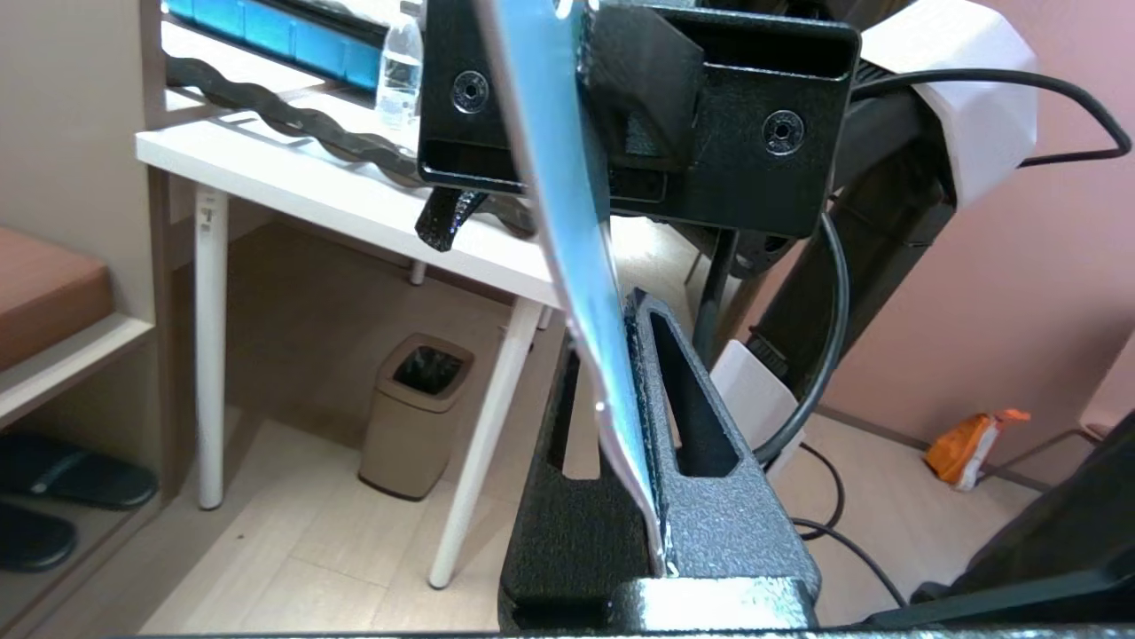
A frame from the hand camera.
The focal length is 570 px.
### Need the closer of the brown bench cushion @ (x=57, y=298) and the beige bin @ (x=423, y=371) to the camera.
That would be the brown bench cushion.

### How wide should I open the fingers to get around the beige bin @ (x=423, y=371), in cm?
Roughly 17.3 cm.

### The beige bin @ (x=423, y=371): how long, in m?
It comes to about 0.352 m.

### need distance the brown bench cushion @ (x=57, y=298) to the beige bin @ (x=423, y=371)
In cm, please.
About 60.5 cm.

